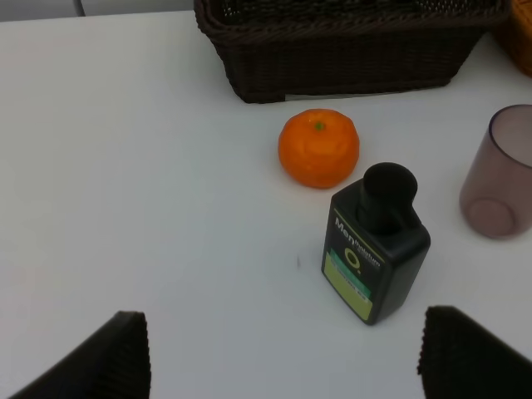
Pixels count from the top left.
- A horizontal scan of the image sees the mauve cup before the black rectangular pump bottle at (377,240). At which edge, left or right, does the scan finish?
- Left
- To line the mauve cup up horizontally with the black rectangular pump bottle at (377,240) in the image, which way should it slide, left or right?
- Left
